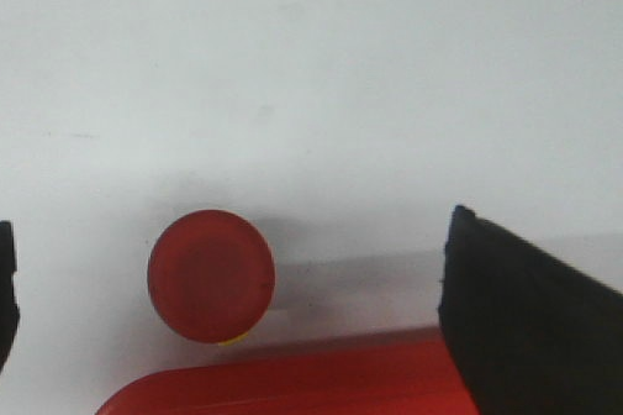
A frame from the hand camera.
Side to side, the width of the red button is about 3.8 cm.
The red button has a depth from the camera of 18.3 cm.
